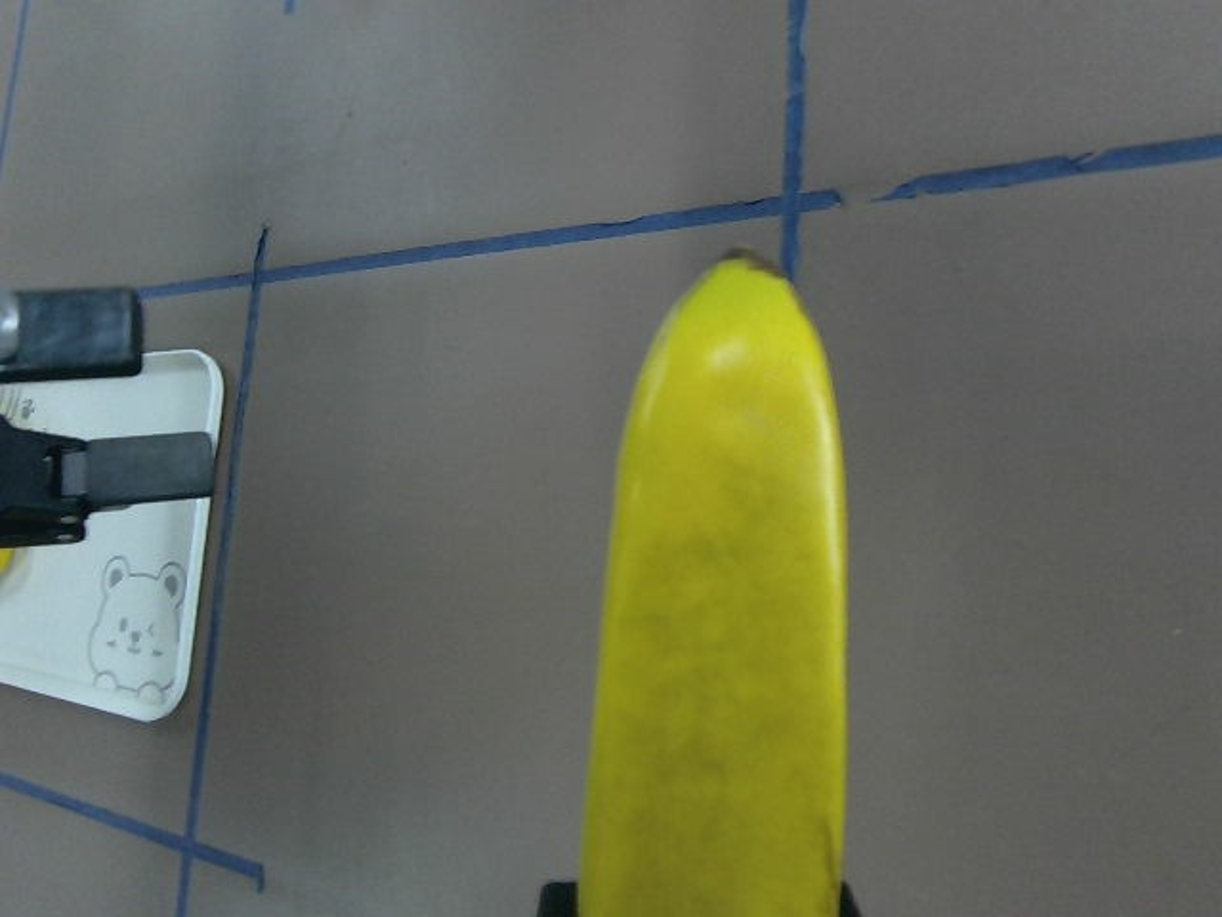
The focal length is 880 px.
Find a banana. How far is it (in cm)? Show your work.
Pixel: (715, 788)
Edge pixels: (605, 580), (845, 592)
Size in pixels = √((845 − 605)² + (592 − 580)²) = 240 px
Actual size ≈ 3.5 cm
Distance = focal length × actual size / size in pixels = 880 × 3.5 / 240 = 12.8 cm
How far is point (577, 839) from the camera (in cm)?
45.6
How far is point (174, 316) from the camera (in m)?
0.69
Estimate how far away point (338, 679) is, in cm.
55.1
